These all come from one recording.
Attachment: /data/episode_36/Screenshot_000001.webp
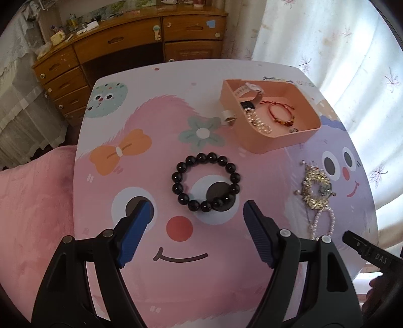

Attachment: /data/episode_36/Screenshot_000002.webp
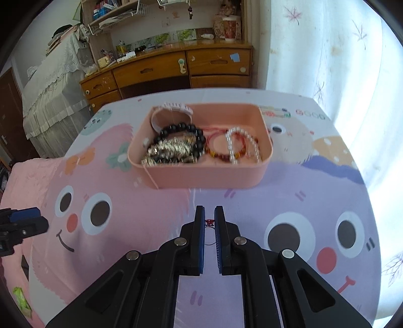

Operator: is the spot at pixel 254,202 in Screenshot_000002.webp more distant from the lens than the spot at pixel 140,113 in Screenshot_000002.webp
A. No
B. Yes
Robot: A
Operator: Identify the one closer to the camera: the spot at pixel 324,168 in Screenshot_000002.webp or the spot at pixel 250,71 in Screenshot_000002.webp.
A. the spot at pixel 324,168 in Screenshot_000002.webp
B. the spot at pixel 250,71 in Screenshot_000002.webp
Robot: A
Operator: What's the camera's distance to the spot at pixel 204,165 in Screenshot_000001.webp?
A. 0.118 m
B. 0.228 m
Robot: B
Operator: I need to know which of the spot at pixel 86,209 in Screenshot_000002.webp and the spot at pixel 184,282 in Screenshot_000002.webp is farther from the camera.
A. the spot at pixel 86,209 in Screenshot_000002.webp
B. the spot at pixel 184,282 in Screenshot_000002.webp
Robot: A
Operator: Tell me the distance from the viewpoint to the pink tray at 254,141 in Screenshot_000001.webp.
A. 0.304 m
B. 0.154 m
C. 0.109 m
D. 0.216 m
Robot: D
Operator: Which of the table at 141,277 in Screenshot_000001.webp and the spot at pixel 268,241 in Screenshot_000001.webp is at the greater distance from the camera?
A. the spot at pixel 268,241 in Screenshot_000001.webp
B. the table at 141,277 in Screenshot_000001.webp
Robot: B
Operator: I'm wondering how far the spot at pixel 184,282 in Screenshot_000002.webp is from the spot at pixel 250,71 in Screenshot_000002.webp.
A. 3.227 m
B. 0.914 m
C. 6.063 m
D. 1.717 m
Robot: B
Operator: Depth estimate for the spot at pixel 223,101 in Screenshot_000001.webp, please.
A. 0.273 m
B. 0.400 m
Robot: A
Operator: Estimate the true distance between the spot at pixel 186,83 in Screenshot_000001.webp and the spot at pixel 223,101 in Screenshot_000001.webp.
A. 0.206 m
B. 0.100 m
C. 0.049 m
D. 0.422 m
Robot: B
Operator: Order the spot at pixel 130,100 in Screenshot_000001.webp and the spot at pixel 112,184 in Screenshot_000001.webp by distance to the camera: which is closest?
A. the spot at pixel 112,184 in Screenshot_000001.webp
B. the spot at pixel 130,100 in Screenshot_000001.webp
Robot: A
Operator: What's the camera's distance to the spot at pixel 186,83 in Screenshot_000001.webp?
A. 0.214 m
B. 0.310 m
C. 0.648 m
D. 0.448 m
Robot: B
